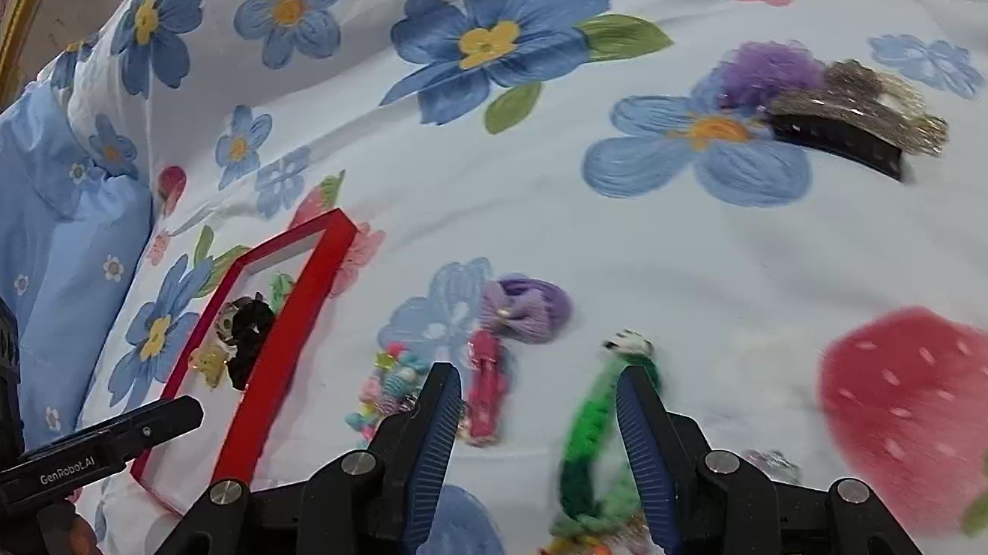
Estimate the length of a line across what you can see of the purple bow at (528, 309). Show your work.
Real size ≈ 4.8 cm
Edges: (481, 298), (567, 319)
Size in pixels = sqrt((567 - 481)^2 + (319 - 298)^2) = 89 px
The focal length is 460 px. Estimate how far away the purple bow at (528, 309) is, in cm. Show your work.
Distance from the camera = focal length * real size / size in pixels = 460 * 4.8 / 89 = 24.8 cm
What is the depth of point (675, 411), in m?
0.178
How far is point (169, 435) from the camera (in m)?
0.170
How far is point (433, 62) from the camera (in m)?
0.518
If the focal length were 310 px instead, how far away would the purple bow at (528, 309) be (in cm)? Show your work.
Distance from the camera = focal length * real size / size in pixels = 310 * 4.8 / 89 = 16.7 cm
